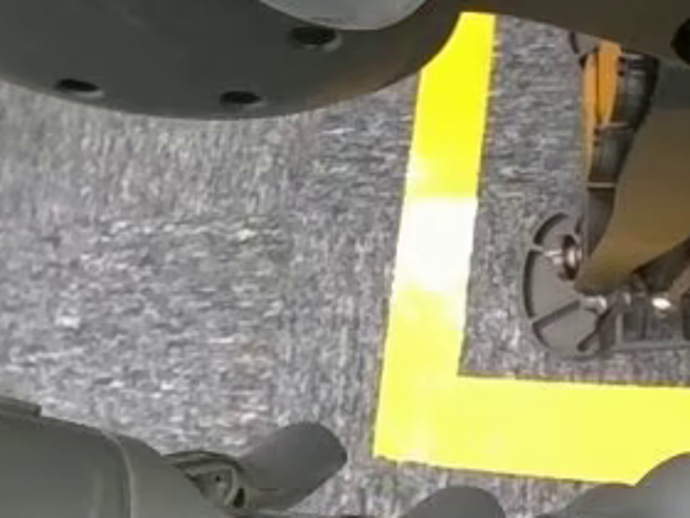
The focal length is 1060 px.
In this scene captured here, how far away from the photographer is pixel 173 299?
0.883 metres

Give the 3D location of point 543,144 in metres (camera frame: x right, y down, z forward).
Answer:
(0.138, -0.079, 0.722)

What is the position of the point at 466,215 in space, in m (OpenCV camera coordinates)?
(0.087, -0.031, 0.744)

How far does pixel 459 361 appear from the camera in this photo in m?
0.721

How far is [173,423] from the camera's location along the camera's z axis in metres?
0.852

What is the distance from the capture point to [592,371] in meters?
0.664

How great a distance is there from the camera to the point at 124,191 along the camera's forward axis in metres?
0.945

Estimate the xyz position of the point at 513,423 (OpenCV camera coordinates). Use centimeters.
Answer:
(11.1, 10.6, 68.8)

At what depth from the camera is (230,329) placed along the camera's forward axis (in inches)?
33.14

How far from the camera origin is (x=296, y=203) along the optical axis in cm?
83.4

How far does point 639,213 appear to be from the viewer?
17.39 inches

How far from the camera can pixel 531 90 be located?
73.8 cm
